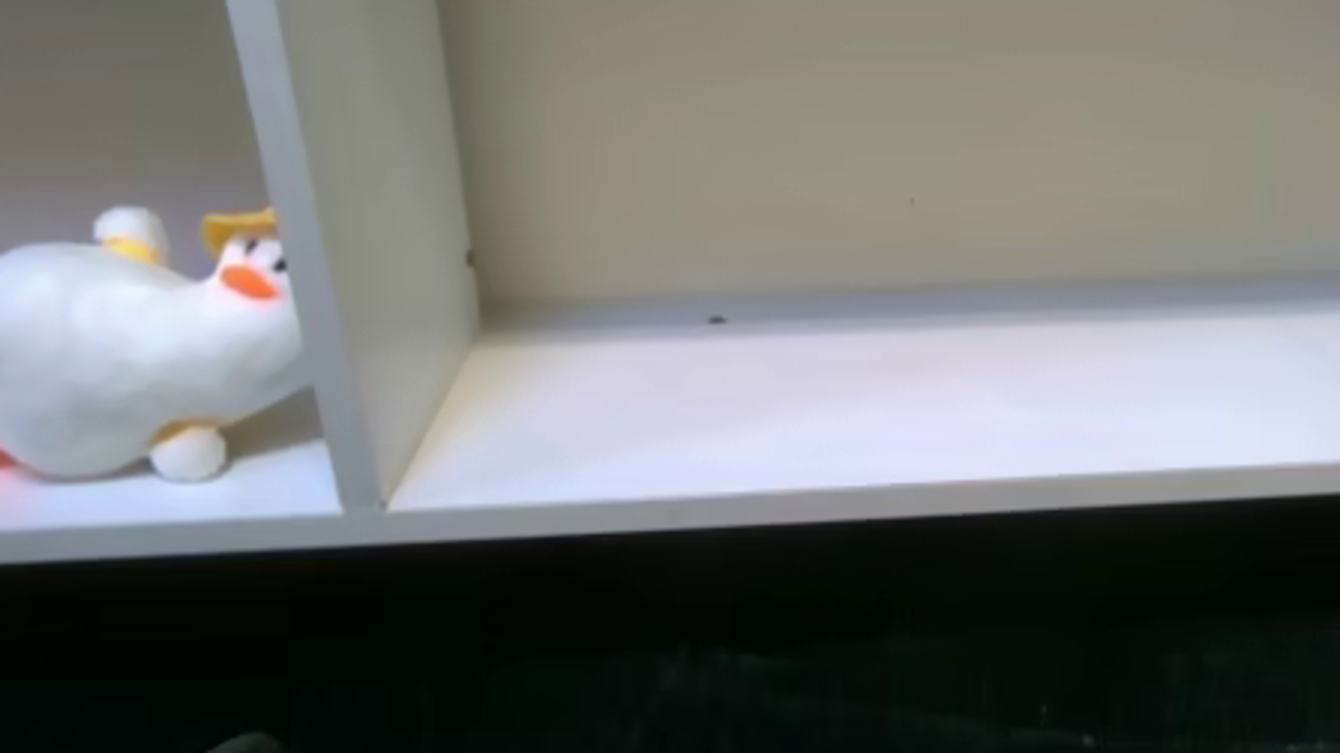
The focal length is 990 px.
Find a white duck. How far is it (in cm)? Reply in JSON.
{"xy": [112, 355], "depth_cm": 30.1}
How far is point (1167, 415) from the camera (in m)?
0.360
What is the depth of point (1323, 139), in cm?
47.5
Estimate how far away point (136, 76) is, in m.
0.411
